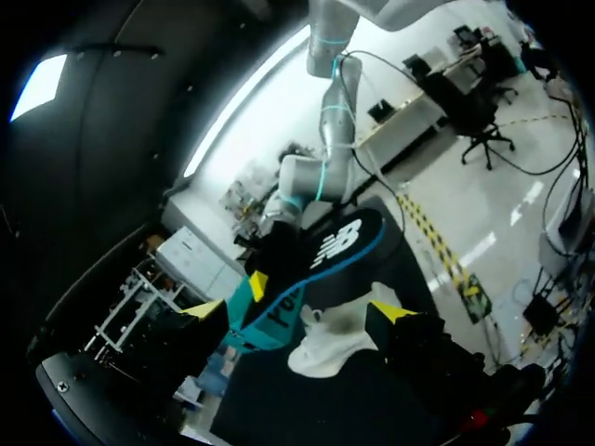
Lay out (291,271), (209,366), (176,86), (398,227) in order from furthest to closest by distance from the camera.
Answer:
(176,86)
(209,366)
(398,227)
(291,271)

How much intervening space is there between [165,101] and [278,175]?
2.252 meters

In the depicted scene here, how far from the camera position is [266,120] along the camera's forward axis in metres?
2.838

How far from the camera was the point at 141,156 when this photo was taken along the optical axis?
2.473 metres

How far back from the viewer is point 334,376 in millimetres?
312

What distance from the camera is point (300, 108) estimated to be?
264.2 centimetres

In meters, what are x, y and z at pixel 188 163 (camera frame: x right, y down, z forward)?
(-1.856, -1.100, 2.814)

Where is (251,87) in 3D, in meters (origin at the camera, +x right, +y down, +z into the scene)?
(-0.698, -2.096, 2.326)

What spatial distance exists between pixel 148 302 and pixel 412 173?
4121mm

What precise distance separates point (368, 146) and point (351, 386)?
2855 mm

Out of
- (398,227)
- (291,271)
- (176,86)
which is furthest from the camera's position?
(176,86)

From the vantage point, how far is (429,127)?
236.7 cm

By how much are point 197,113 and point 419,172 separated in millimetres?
3570

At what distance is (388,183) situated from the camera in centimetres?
263.7

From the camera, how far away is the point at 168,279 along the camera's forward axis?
2.677 m

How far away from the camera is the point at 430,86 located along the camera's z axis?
99.1cm

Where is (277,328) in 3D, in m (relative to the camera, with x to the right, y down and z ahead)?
(-0.061, 0.294, 0.520)

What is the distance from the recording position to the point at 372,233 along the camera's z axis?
144mm

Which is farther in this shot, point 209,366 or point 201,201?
point 201,201

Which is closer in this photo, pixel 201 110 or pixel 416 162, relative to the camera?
pixel 416 162

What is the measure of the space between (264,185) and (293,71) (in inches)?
77.37

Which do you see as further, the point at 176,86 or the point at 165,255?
the point at 165,255

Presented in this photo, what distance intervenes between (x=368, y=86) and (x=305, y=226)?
8.767 ft
